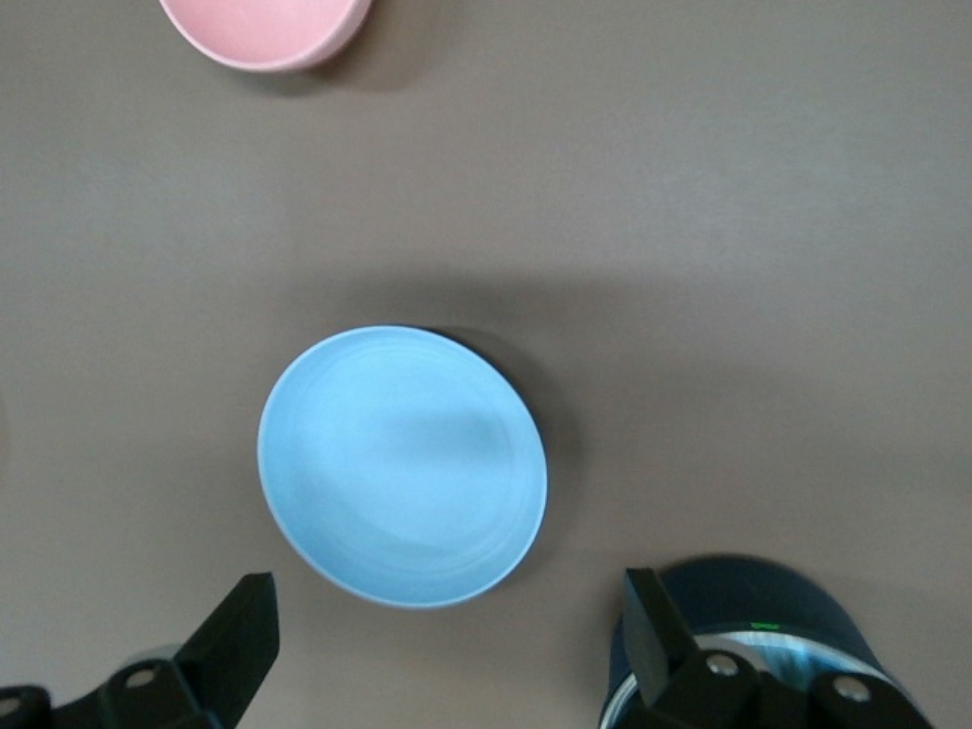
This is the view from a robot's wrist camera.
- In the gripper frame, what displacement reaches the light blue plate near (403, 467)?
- 0.048m left, 0.040m down and 0.250m forward
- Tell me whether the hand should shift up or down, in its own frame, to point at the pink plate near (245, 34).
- up
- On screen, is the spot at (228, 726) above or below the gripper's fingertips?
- below
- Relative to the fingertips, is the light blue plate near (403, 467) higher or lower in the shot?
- higher
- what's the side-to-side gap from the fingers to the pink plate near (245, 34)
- 0.138m left
